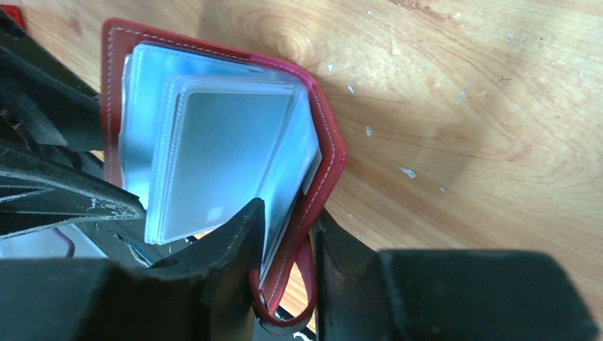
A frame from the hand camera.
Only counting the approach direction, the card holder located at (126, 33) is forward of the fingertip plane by 3 cm.
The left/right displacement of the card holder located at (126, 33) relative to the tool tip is 6 cm left.
